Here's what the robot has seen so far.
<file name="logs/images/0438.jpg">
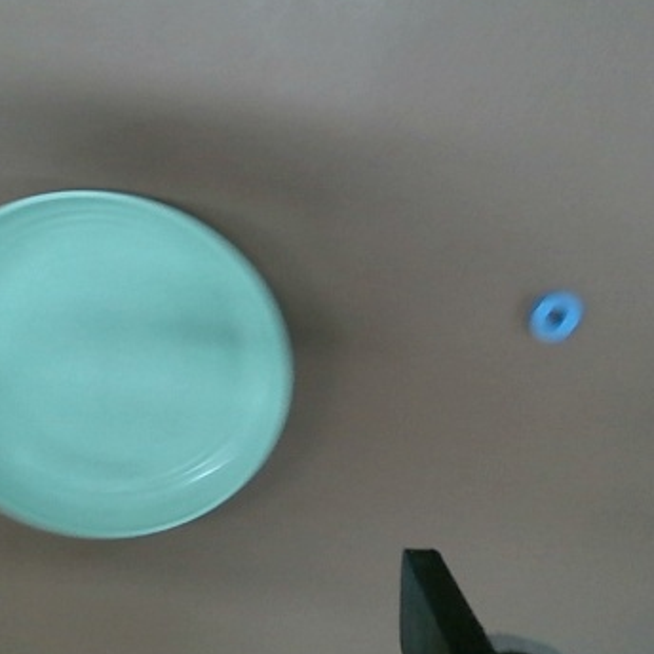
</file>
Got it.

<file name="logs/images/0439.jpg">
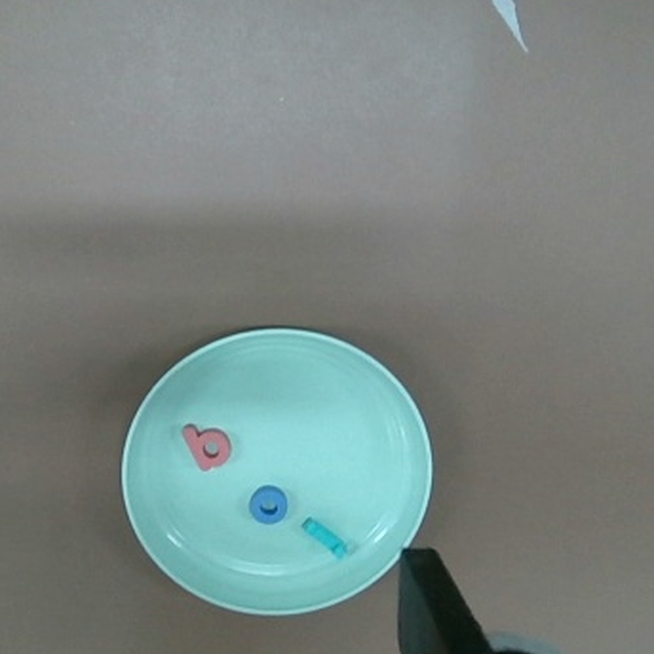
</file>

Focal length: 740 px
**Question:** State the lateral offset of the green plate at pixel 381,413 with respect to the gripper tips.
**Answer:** right: 4.1 in

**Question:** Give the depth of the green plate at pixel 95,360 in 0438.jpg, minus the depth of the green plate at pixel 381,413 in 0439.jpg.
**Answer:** -3.1 in

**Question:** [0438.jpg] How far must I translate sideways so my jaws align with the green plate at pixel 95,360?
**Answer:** left: 2.6 in

